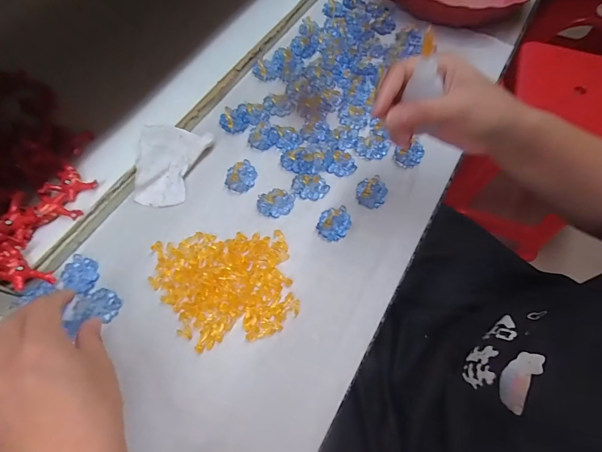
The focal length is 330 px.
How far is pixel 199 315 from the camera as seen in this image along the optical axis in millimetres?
291

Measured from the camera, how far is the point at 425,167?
362mm

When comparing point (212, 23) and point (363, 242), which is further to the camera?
point (212, 23)

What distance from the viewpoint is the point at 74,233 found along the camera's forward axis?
0.311 m

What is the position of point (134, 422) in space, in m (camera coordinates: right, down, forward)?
(-0.127, 0.150, 0.254)

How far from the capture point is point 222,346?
28.3 cm

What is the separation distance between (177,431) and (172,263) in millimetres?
137

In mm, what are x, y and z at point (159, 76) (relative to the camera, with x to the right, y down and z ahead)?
(-389, -410, 916)

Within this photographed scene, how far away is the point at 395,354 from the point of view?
38.5 cm

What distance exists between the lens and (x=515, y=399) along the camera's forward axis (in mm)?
208

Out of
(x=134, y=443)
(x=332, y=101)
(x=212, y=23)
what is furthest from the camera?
(x=212, y=23)

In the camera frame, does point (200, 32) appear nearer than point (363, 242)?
No

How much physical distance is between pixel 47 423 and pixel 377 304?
0.240 meters

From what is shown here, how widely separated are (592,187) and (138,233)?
41.3cm

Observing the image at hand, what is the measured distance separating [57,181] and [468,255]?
18.10 inches

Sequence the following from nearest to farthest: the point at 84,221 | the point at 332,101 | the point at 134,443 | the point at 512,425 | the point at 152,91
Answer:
1. the point at 512,425
2. the point at 134,443
3. the point at 84,221
4. the point at 332,101
5. the point at 152,91

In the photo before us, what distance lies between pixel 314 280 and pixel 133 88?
0.939 m

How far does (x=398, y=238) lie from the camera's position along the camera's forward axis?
0.329 metres

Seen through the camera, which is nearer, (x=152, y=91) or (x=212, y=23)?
(x=212, y=23)

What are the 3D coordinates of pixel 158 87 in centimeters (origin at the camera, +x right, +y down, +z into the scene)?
(-40.4, -39.3, 94.5)

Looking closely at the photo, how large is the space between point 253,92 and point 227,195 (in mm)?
136

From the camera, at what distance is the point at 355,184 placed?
0.352 metres

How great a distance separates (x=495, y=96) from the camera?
24.0 cm
